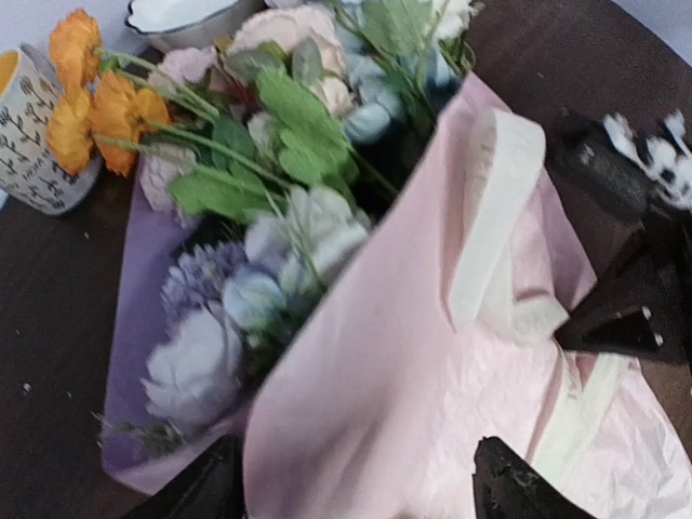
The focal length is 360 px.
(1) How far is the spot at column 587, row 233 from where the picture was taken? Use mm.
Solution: I'd say 224 mm.
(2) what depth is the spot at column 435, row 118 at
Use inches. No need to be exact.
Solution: 7 in or so.
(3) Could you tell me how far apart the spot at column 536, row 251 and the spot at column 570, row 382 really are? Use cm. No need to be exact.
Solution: It comes to 8 cm.
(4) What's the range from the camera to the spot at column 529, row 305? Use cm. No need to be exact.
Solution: Looks like 18 cm.
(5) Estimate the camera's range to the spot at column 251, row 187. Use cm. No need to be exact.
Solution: It's 19 cm away.
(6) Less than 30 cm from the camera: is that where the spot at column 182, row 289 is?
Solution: yep
